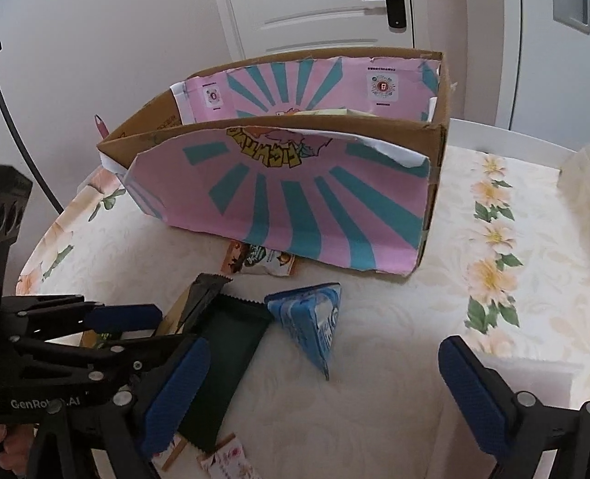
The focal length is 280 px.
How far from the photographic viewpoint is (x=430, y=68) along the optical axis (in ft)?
0.638

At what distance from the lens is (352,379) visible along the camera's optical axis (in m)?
0.130

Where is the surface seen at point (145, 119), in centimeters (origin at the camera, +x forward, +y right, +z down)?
(27.7, -17.7, -14.2)

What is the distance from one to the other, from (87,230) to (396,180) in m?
0.394

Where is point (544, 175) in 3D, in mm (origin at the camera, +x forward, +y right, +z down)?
(194, 246, -72)

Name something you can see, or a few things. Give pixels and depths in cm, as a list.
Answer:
- pink-and-teal cardboard box (304, 203): 16.3 cm
- brown-green packet (262, 261): 19.3 cm
- floral cloth (529, 245): 15.6 cm
- blue triangular packet (313, 327): 12.8 cm

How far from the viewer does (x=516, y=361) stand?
10.5cm

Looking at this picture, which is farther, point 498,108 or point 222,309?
point 498,108

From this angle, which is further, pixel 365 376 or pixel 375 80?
pixel 375 80

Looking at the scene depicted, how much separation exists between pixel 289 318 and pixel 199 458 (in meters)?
0.096

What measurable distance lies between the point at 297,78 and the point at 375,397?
29.2 cm

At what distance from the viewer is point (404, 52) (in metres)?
0.197

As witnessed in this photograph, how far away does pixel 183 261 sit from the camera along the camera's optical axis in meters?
0.222

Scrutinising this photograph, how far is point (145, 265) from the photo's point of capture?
23.1 centimetres

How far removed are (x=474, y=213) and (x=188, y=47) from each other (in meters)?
1.189

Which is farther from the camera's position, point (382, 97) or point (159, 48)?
point (159, 48)

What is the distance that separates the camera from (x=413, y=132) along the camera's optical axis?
101mm

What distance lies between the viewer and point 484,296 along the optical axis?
14.1cm
